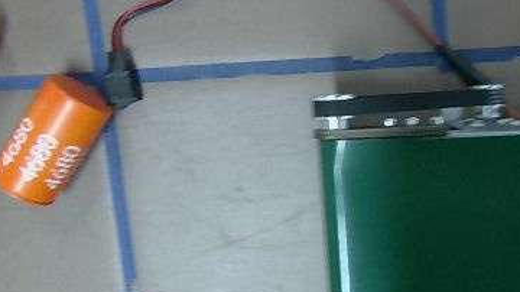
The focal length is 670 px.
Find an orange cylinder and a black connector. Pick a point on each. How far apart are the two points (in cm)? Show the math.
Orange cylinder: pixel (59, 127), depth ≈ 42.4 cm
Black connector: pixel (120, 80), depth ≈ 44.7 cm
Offset across the image ≈ 4.6 cm
Depth offset = 44.7 − 42.4 = 2.3 cm
Total distance = √(offset across the image² + depth offset²) = √(4.6² + 2.3²) = 5.1 cm
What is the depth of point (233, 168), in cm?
47.0
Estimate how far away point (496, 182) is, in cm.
39.9
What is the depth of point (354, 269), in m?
0.412
